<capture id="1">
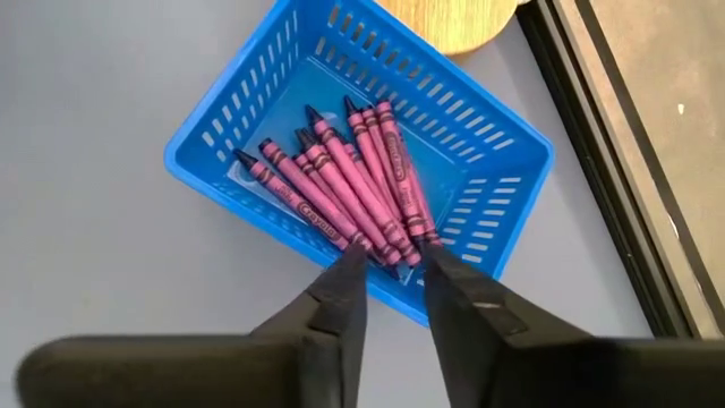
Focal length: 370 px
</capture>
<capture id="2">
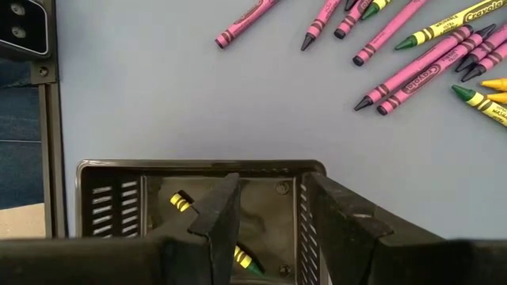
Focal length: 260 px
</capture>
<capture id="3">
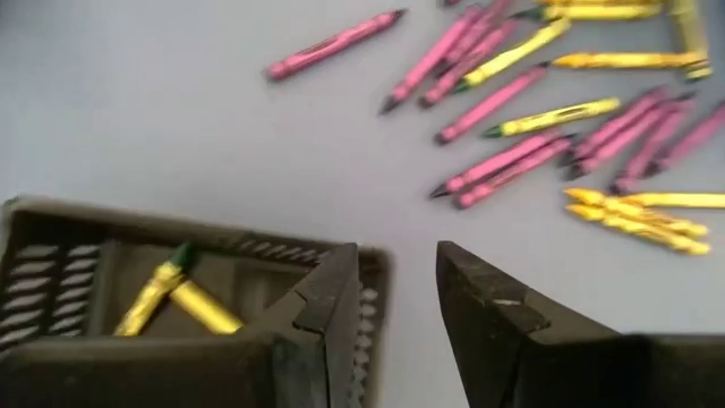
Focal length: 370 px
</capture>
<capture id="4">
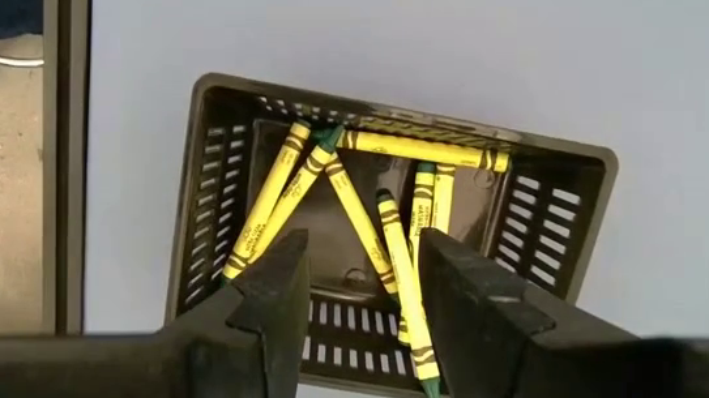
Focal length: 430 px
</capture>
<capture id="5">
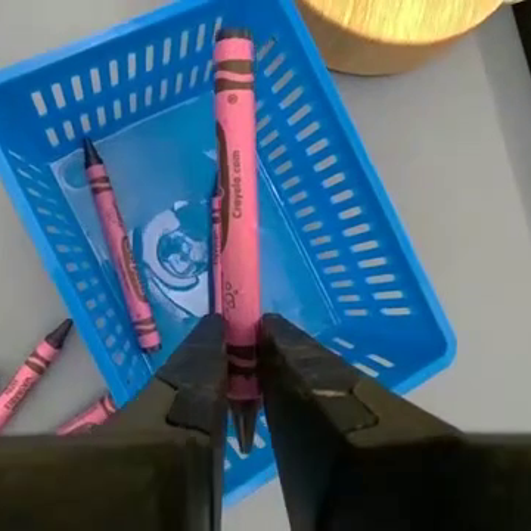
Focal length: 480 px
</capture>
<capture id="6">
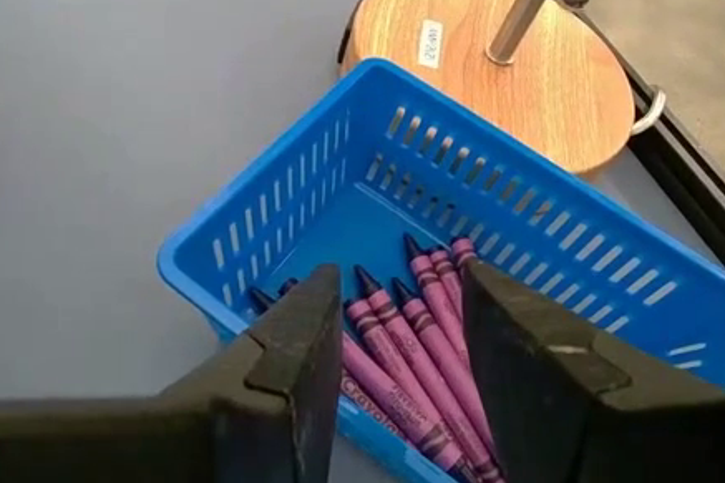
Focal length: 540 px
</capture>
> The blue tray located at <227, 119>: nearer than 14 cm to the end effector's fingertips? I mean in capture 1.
Yes.
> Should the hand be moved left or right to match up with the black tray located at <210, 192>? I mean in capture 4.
Left.
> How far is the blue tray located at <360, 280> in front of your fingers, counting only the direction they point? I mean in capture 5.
About 8.4 cm.
